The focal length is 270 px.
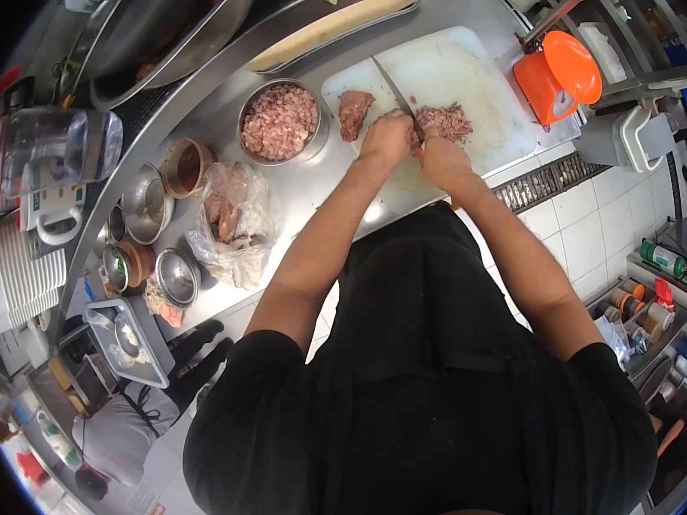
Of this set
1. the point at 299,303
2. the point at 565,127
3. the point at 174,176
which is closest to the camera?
the point at 299,303

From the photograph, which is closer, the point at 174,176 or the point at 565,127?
the point at 565,127

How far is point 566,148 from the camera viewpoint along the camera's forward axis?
3.495 ft

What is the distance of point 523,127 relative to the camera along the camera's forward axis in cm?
43.0

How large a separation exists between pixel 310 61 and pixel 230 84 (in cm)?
21.7

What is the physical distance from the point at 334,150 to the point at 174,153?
16.65 inches

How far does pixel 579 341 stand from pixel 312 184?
0.56 meters

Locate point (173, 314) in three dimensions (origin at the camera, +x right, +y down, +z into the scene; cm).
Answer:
(-54.4, 17.7, 70.0)

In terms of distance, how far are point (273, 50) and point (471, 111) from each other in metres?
0.47

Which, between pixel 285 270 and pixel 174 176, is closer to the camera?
pixel 285 270

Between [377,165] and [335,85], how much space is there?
241 millimetres

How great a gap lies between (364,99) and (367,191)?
0.22 metres

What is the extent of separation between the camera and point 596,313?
1.11m

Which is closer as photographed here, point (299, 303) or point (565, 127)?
point (299, 303)

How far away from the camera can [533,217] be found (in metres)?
1.23

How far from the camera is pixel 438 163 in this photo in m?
0.39

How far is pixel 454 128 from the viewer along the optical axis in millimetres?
458

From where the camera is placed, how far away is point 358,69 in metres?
0.46

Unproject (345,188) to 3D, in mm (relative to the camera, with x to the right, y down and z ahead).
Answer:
(2, -109, 407)

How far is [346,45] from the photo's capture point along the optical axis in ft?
1.51

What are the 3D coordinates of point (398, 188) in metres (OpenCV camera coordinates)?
(0.111, -0.141, 0.521)

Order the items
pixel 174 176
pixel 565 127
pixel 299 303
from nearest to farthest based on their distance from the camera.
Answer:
1. pixel 299 303
2. pixel 565 127
3. pixel 174 176

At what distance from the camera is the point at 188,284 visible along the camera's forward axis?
67.4cm
